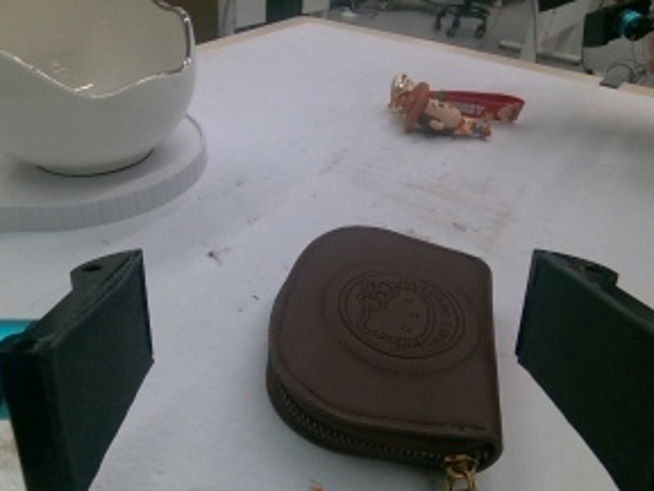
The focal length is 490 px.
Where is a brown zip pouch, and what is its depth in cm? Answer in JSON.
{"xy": [382, 369], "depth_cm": 17.1}
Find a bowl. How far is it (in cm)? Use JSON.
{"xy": [87, 62], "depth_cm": 32.8}
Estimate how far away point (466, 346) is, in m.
0.180
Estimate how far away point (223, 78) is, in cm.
47.4
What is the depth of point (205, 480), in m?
0.164
